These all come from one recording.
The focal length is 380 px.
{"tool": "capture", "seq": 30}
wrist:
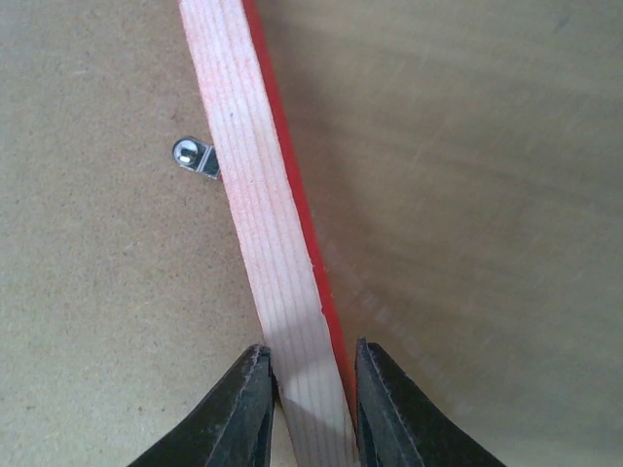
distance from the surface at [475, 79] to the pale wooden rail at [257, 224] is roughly 3 inches
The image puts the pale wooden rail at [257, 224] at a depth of 3 inches.
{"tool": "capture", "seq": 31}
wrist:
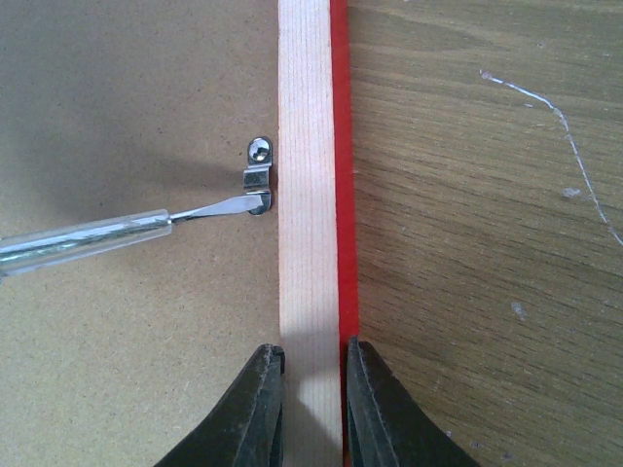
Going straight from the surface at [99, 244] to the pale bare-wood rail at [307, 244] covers 2 inches.
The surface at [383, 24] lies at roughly 5 inches from the camera.
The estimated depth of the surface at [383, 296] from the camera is 4 inches.
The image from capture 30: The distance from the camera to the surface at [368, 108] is 4 inches.
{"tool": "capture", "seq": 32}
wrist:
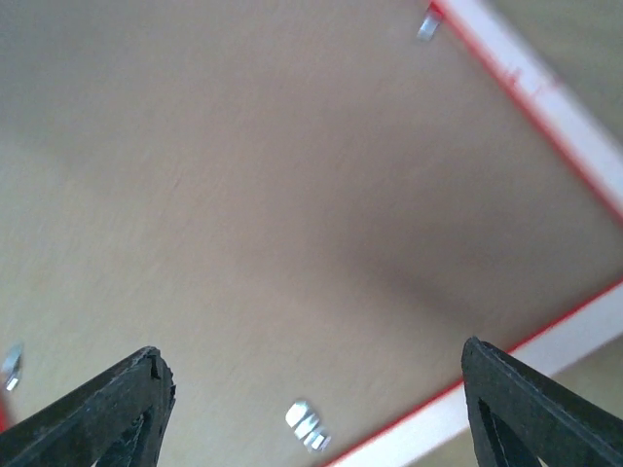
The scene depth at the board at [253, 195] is 8 inches.
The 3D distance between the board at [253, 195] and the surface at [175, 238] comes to 2 inches.
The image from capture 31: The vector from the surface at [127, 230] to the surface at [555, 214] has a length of 4 inches.
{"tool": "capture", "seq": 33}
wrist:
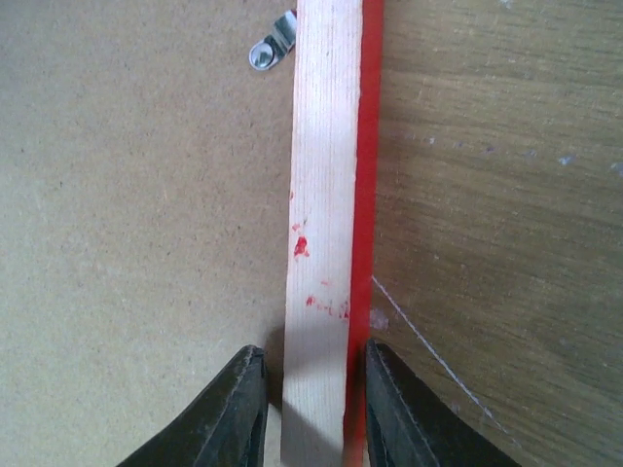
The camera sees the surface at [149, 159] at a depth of 4 inches.
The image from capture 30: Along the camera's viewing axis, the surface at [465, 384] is 4 inches out.
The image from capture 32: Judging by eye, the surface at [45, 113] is 9 inches from the camera.
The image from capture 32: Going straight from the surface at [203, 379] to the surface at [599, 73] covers 10 inches.
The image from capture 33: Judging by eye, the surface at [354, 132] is 3 inches from the camera.
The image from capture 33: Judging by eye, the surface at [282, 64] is 4 inches from the camera.
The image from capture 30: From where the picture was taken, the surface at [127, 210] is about 4 inches away.
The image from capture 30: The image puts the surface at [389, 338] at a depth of 4 inches.
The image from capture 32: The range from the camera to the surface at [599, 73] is 7 inches.
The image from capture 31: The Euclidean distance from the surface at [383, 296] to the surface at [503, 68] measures 3 inches.
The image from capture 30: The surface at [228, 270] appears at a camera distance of 4 inches.
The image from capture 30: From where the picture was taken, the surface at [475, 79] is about 4 inches away.
